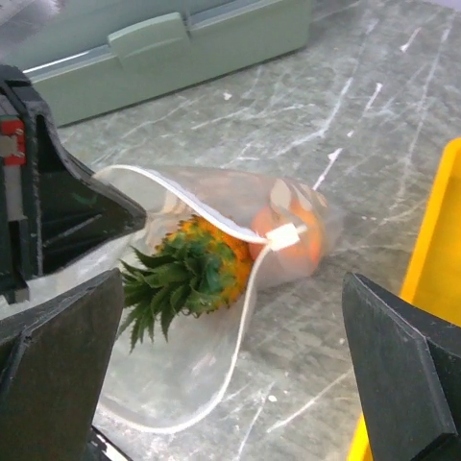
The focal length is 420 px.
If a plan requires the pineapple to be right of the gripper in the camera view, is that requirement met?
no
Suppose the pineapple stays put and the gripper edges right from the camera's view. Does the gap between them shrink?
no
